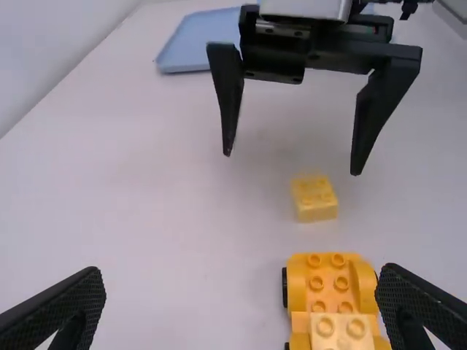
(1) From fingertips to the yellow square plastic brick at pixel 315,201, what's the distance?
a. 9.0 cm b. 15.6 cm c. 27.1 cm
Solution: b.
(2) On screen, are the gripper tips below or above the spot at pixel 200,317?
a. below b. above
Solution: b.
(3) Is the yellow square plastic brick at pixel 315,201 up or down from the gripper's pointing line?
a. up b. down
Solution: b.
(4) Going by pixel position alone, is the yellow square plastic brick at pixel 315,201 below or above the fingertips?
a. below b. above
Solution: b.
